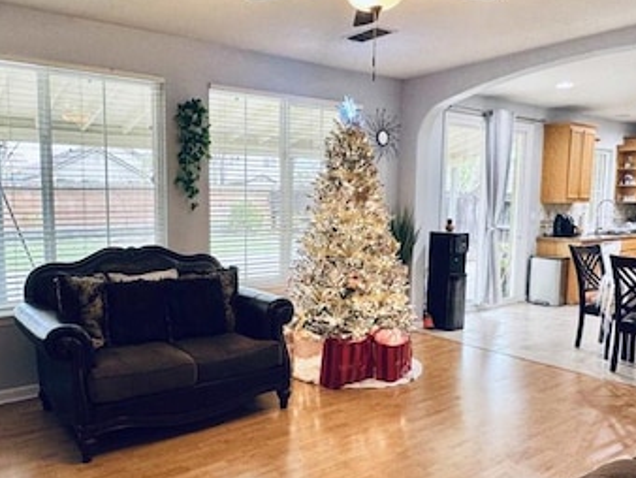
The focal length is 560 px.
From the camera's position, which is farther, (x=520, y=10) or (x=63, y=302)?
(x=520, y=10)

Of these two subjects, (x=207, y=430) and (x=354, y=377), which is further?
(x=354, y=377)

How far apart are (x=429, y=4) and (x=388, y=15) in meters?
0.32

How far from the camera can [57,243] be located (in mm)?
3863

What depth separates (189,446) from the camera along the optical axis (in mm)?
3045

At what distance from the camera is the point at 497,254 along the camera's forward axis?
733 cm

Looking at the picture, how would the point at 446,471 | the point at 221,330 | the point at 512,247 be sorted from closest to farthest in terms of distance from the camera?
the point at 446,471 < the point at 221,330 < the point at 512,247

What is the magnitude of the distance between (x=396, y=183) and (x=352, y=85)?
3.73 ft

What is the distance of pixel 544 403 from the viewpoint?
155 inches

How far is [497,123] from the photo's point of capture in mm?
6972

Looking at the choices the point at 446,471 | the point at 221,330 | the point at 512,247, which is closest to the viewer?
the point at 446,471

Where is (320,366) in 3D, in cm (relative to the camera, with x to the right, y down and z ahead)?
(1, 97, 423)

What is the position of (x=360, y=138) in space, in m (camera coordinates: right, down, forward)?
(0.30, -0.76, 4.35)

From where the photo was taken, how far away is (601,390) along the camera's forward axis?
4.24 m

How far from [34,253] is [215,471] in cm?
208

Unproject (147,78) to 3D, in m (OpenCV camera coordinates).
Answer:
(-1.29, -1.20, 4.16)

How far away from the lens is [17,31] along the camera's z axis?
359 centimetres

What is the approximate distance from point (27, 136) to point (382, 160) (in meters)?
3.50

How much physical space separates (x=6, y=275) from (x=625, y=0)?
439cm

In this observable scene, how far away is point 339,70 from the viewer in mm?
5531

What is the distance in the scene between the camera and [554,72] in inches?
219

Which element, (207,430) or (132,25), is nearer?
(207,430)

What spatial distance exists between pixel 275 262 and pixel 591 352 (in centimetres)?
295
